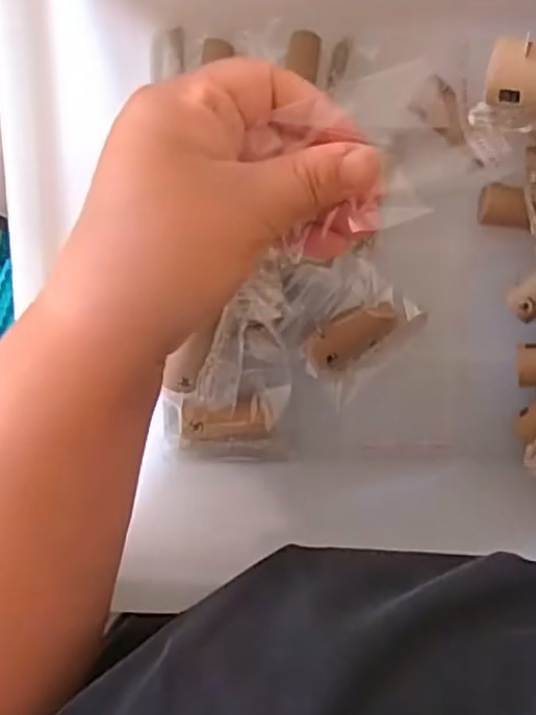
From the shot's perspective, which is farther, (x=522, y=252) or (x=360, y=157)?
(x=522, y=252)

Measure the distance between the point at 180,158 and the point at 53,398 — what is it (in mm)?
85

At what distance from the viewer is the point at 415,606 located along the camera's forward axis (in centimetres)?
21.7

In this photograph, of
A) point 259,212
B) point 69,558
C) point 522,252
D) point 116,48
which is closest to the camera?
point 259,212

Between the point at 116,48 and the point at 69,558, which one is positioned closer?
the point at 69,558

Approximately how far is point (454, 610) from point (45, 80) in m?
0.237

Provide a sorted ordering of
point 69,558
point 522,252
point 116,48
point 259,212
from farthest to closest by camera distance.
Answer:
1. point 522,252
2. point 116,48
3. point 69,558
4. point 259,212

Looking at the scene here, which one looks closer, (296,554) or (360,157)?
(360,157)

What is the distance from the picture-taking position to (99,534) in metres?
0.254

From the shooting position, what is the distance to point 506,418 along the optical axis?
360mm

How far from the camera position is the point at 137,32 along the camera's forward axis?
33.1 cm

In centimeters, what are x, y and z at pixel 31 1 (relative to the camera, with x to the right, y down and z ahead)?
(-8.7, -13.3, 24.6)

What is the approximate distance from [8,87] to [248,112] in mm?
97

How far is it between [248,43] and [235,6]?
1.8 centimetres

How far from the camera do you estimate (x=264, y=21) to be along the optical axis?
32.9 cm

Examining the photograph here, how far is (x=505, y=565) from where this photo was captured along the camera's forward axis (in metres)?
0.236

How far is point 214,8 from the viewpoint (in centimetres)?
33.2

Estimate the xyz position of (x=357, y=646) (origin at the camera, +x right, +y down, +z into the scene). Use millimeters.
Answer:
(27, 82, 200)

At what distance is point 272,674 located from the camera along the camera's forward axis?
0.645 feet

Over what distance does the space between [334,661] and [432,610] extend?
3.8 centimetres

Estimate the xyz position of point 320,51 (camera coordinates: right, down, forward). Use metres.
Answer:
(0.027, -0.156, 0.331)

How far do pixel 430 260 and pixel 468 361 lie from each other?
0.059 metres

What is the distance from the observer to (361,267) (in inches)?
13.78
